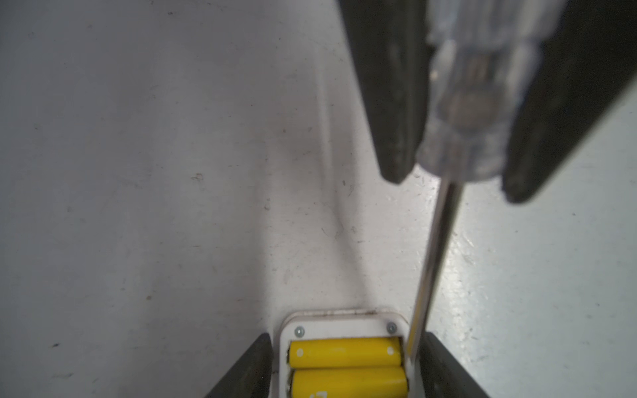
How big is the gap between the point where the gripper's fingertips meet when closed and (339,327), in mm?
7

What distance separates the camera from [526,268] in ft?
0.328

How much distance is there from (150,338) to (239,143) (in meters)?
0.092

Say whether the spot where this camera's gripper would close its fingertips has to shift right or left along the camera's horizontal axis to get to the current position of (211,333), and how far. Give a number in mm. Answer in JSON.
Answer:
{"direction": "left", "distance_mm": 57}

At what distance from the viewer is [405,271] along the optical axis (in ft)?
0.329

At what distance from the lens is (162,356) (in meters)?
0.097

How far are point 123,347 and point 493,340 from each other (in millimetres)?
161

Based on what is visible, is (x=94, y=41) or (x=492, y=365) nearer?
(x=492, y=365)

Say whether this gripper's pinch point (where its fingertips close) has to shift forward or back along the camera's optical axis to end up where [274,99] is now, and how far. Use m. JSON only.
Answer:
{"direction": "forward", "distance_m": 0.021}

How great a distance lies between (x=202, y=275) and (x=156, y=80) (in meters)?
0.100

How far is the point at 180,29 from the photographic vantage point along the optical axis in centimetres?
12.3

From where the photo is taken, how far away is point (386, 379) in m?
0.088

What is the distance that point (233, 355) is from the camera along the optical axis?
0.316 feet

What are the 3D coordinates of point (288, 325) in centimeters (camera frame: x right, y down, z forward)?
(-2.3, 4.3, 9.4)

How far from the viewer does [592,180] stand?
0.349ft

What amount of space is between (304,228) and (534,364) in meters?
0.112

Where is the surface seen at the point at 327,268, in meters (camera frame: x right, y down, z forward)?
(-0.007, 0.022, 0.101)

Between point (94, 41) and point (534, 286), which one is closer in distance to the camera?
point (534, 286)

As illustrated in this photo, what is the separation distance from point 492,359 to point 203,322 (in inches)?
4.92

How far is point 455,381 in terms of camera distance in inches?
2.66

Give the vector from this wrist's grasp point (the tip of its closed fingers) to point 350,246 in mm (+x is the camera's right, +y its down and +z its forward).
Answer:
(5, -38, 8)

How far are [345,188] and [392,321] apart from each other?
0.192 ft

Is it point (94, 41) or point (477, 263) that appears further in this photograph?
point (94, 41)

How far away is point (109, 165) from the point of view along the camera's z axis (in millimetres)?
111

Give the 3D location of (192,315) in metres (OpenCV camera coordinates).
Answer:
(-0.067, 0.041, 0.099)
